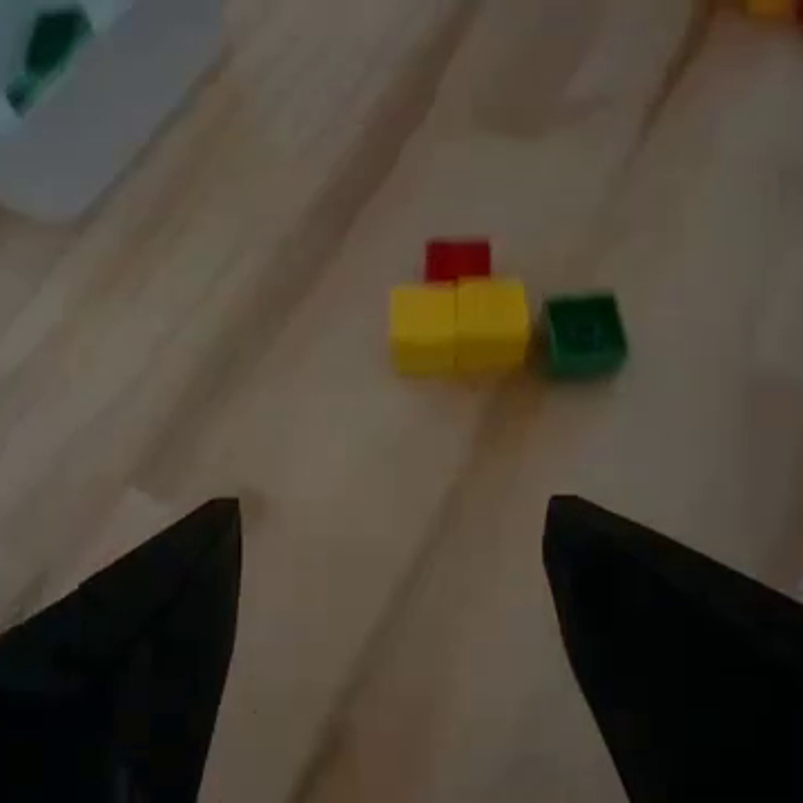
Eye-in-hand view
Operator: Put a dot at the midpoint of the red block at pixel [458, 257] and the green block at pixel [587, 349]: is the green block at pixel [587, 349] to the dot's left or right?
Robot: right
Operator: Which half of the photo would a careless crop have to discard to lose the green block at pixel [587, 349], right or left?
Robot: right
